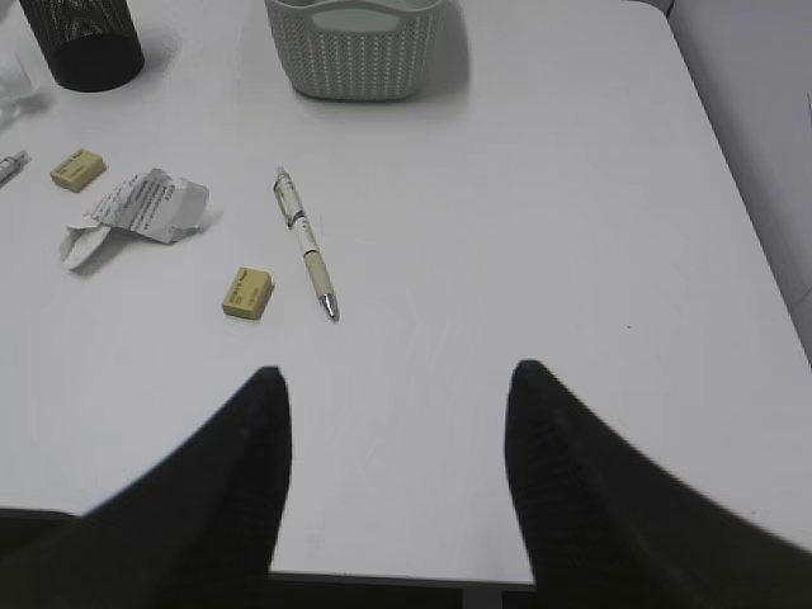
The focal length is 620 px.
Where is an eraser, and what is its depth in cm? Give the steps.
Pixel: (249, 292)
Edge pixels: (238, 316), (259, 270)
Apparent size = √((259 - 238)² + (316 - 270)²) = 51 px
Actual size ≈ 3.4 cm
Distance = focal length · actual size / apparent size = 620 · 3.4 / 51 = 41.3 cm
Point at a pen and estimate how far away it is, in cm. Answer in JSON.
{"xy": [286, 193], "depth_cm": 46.2}
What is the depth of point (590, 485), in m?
0.079
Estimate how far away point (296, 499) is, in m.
0.333
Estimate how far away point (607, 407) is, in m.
0.375
